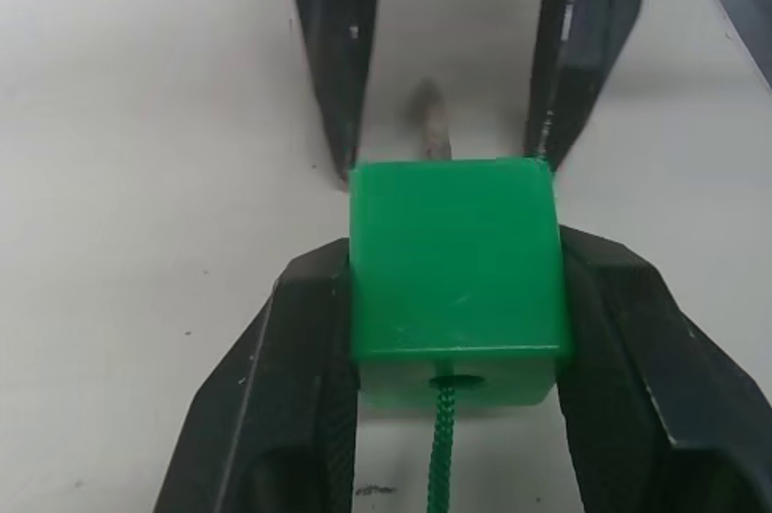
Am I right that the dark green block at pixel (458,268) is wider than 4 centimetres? No.
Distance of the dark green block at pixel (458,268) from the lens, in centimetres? 8.2
